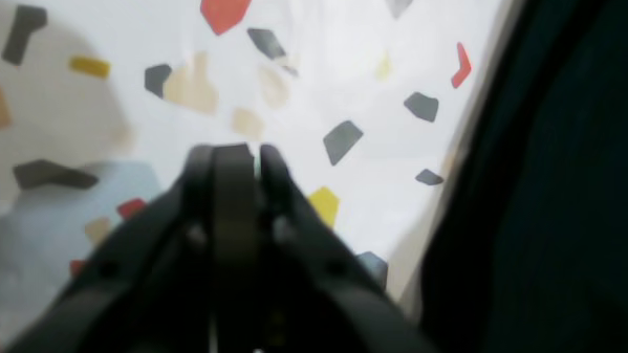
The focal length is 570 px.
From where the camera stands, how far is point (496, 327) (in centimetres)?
17.9

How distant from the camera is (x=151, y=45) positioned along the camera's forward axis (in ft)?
0.459

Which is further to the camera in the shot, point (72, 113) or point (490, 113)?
point (490, 113)

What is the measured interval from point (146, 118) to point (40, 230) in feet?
0.128

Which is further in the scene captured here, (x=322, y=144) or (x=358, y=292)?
(x=322, y=144)

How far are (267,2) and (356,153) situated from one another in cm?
4.7

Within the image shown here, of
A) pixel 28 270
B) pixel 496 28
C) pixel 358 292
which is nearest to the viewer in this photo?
pixel 358 292

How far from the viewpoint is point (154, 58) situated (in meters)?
0.141

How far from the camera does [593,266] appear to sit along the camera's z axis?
19.0 centimetres

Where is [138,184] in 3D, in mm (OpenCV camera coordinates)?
(-45, 2, 143)

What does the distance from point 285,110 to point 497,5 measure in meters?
0.066

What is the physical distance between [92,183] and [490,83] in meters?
0.113

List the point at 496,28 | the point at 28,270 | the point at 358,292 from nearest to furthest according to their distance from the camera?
the point at 358,292 → the point at 28,270 → the point at 496,28

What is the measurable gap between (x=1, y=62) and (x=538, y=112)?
0.145 meters

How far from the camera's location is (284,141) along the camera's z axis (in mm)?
154

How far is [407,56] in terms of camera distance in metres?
0.163

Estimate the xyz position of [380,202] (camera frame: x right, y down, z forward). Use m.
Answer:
(0.018, 0.008, 0.165)

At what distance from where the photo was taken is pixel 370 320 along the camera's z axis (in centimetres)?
7.8

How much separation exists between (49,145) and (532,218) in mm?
137

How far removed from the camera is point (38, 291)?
135mm

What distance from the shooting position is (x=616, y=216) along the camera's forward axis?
0.191 m

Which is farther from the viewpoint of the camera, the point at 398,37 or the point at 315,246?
the point at 398,37

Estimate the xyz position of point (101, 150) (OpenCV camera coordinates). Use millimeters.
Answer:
(-54, -7, 138)
